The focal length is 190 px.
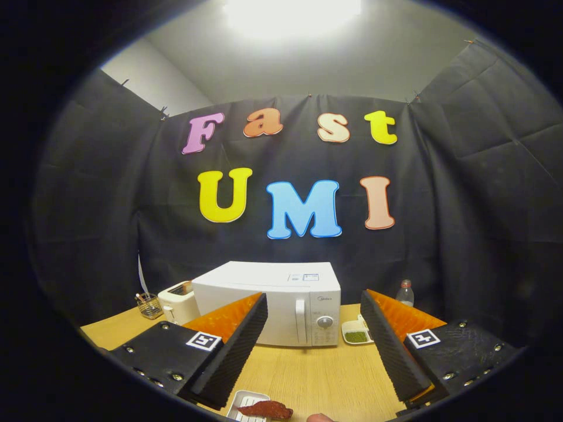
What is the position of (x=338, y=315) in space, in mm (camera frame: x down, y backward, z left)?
(276, -365, -121)

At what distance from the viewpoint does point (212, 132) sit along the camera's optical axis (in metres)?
1.029

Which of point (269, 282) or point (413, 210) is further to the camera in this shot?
point (413, 210)

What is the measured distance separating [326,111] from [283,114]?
24.6 centimetres

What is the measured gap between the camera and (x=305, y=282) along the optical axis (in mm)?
434

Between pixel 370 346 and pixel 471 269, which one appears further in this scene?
pixel 471 269

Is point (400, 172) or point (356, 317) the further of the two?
point (400, 172)

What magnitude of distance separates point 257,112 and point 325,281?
1076 mm

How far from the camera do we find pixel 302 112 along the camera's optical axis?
37.37 inches

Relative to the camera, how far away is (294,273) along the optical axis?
0.514 metres

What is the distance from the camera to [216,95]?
1.779 m

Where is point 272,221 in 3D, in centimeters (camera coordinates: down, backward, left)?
(5.4, -90.0, 4.4)

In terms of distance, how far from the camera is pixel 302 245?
2.820 ft

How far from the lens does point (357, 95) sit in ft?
3.075

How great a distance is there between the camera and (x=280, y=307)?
0.392 m

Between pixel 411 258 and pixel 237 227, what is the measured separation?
2.804 feet

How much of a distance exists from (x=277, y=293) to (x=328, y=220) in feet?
1.745
